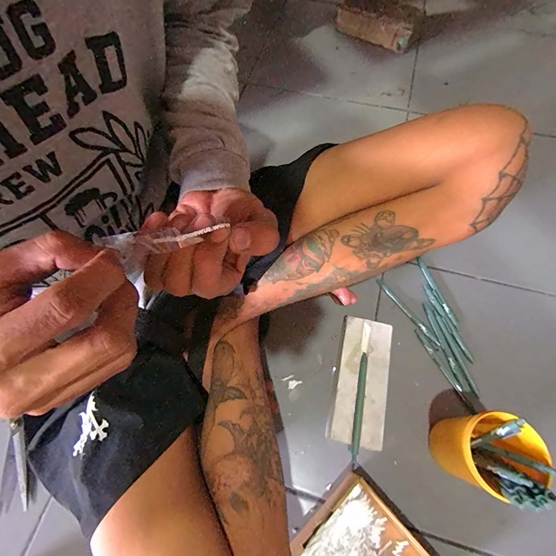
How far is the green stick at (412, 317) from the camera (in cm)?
54.3
